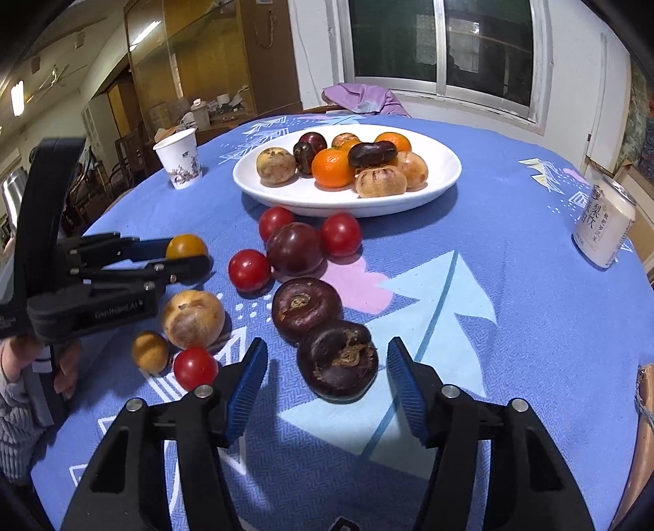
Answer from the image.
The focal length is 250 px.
The z-distance from the camera to pixel column 485, row 443 is nine centimetres.
Pixel column 362, row 195 sits deeper in the scene than pixel column 480, row 380, by nine centimetres.
Of pixel column 436, row 212 and pixel column 318, row 483, the one in front from the camera's view is pixel column 318, row 483.
